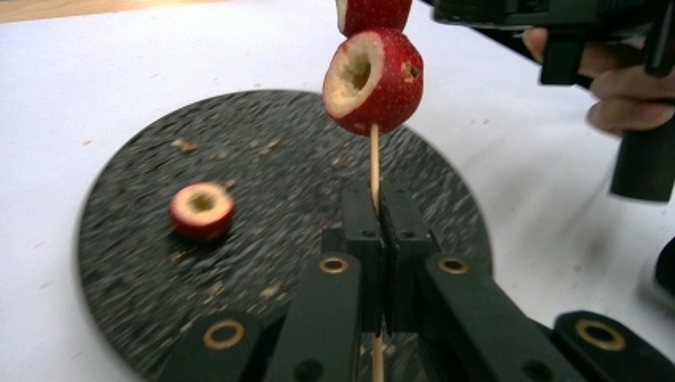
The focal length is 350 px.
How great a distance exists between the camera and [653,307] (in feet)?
0.688

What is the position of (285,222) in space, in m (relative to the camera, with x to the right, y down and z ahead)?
(-0.029, 0.017, 0.191)

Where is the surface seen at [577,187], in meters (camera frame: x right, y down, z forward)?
(0.194, -0.004, 0.278)

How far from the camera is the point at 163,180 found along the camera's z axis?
0.186 metres

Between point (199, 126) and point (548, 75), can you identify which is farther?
point (199, 126)

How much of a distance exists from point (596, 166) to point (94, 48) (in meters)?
0.441

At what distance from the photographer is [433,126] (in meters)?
0.300

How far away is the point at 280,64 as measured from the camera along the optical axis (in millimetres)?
320

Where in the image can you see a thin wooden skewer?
(374,171)

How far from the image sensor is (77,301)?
15.2 centimetres

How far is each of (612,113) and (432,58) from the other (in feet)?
0.854

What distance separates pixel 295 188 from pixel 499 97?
0.262m

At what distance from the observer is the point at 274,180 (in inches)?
8.24

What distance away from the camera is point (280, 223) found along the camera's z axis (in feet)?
0.624

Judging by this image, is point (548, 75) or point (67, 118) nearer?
point (548, 75)

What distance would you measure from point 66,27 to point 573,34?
0.377m

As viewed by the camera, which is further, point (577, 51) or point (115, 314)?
point (577, 51)

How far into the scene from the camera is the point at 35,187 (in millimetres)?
187

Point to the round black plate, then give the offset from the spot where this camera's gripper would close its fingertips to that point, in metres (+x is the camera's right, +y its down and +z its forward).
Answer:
[263,150], offset (-0.058, -0.034, 0.109)
